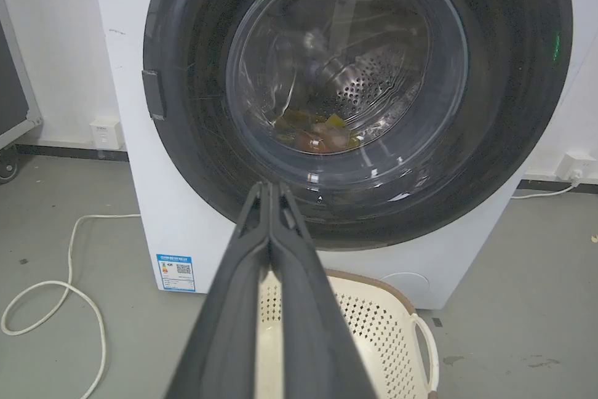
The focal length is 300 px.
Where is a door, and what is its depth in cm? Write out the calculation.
Location: (504, 112)
Edge pixels: (147, 104), (557, 104)
Size in pixels = 557 - 147 = 410 px
Actual size ~ 49.0 cm
Distance from the camera = focal length * actual size / size in pixels = 300 * 49.0 / 410 = 35.9 cm
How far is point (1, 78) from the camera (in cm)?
87.8
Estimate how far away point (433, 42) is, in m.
0.378
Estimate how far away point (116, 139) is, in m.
1.059
